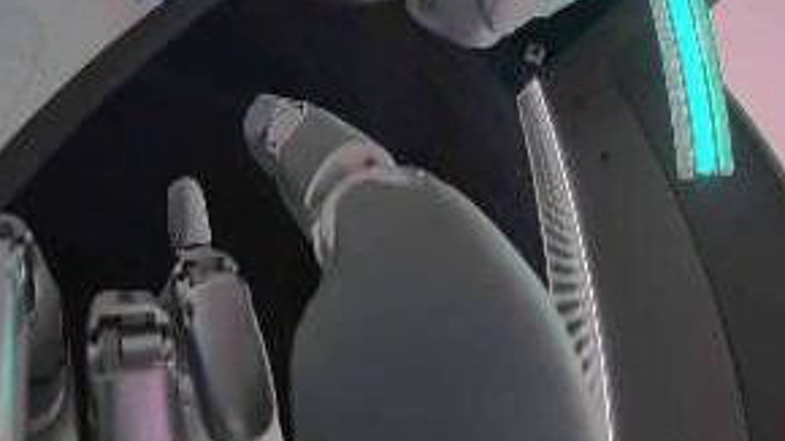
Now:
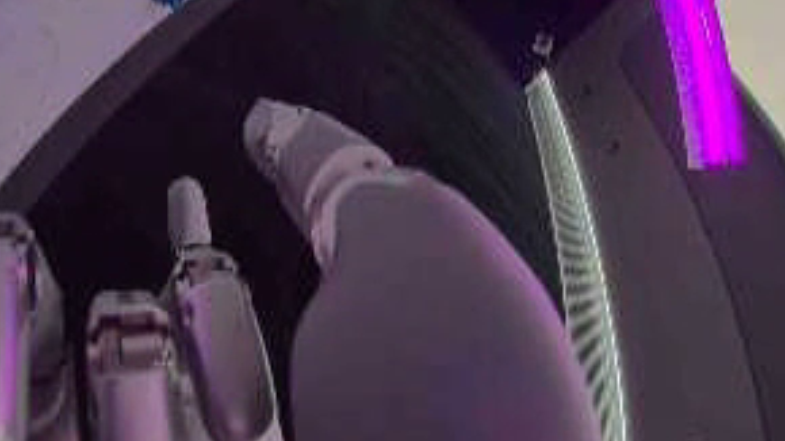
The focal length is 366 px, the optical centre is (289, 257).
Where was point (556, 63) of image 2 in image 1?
[548, 72]
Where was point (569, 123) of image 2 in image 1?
[560, 132]
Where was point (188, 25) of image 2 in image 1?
[177, 19]
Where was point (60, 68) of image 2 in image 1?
[44, 56]
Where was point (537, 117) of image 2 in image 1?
[528, 126]
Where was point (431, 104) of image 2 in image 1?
[422, 108]
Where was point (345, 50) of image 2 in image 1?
[337, 51]
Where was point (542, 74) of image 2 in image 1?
[534, 82]
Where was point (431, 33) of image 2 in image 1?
[424, 38]
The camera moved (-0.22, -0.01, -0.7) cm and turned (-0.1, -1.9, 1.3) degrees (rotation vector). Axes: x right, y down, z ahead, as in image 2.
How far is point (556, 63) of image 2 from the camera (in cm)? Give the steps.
In image 1: (548, 72)
Lens distortion: too large to triangulate
Estimated depth ≈ 231.7 cm
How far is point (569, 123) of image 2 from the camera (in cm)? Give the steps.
In image 1: (560, 132)
Lens distortion: too large to triangulate
Estimated depth ≈ 197.2 cm
